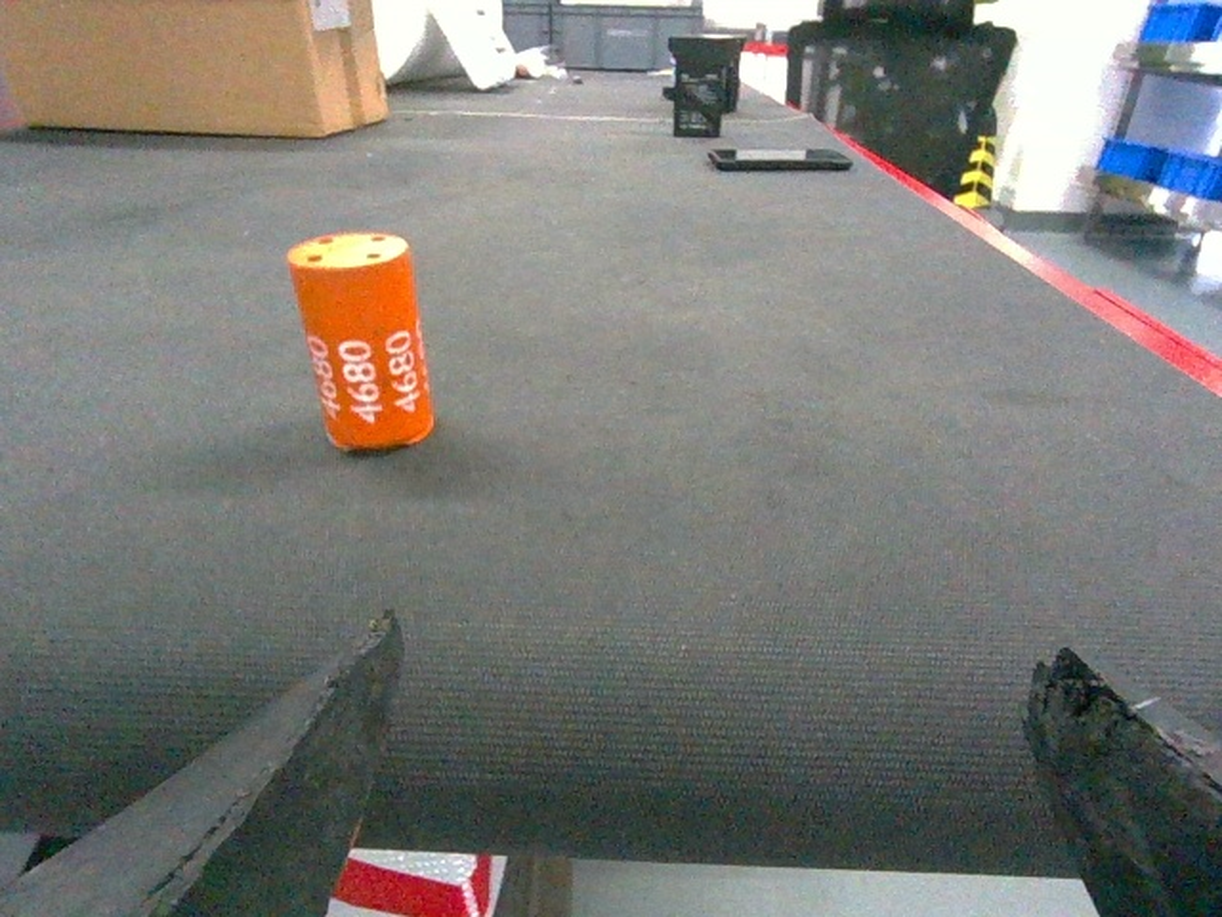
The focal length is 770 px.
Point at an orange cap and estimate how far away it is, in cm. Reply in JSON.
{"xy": [359, 342], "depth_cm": 29.1}
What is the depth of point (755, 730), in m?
0.225
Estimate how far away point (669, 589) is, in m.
0.251
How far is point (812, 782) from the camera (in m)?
0.224
